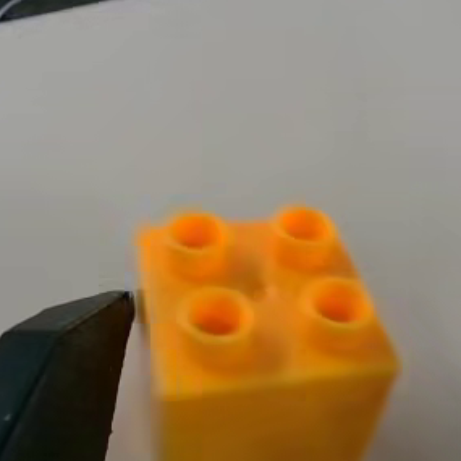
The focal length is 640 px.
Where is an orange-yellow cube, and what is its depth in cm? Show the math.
Location: (275, 367)
Edges: (153, 376), (395, 359)
Size in the image = sqrt((395 - 153)^2 + (376 - 359)^2) = 243 px
Physical size: about 3.3 cm
Distance from the camera = focal length * physical size / size in the image = 640 * 3.3 / 243 = 8.7 cm
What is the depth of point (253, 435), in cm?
9.1
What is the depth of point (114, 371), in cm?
9.2
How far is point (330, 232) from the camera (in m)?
0.099
